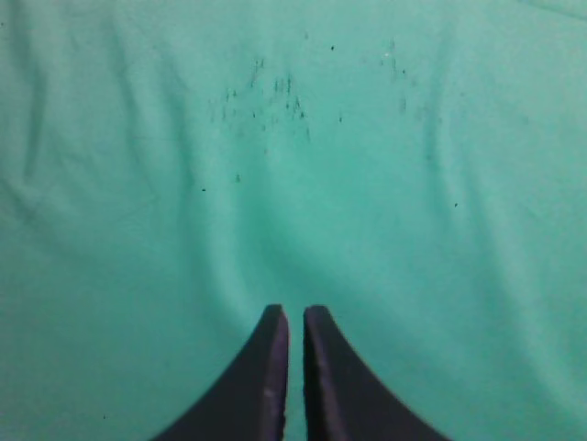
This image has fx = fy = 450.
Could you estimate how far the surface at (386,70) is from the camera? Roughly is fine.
About 26 cm.
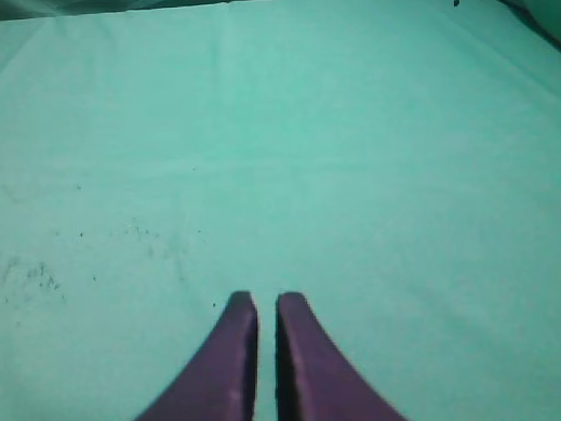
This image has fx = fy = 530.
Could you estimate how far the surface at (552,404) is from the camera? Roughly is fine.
About 25 cm.
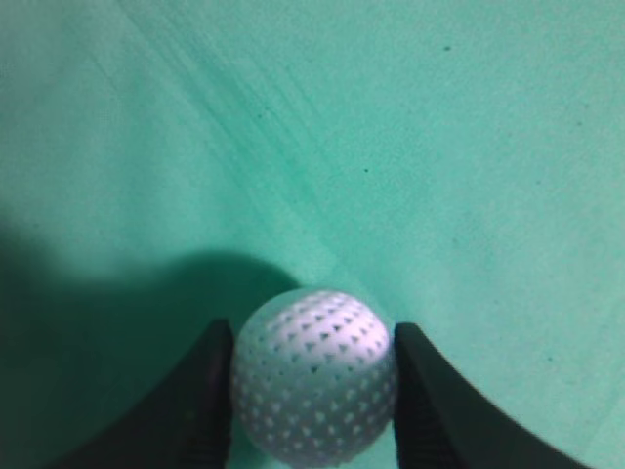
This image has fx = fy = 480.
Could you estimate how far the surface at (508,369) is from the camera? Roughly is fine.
About 15 cm.
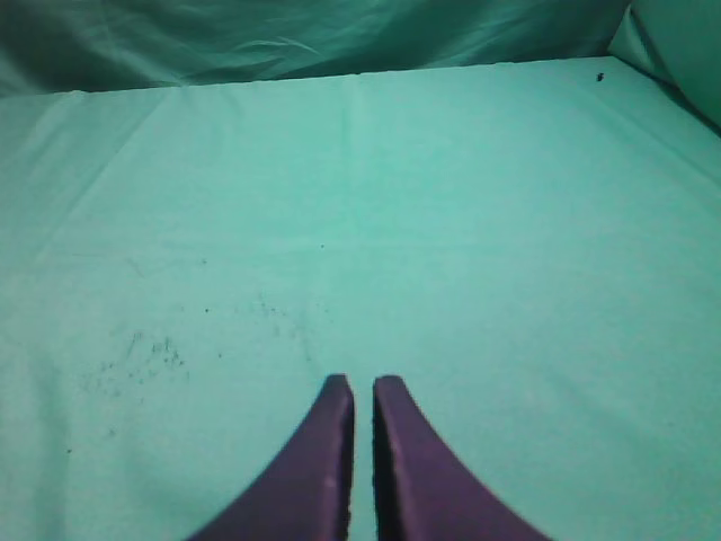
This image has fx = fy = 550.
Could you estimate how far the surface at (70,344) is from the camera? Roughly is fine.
About 35 cm.
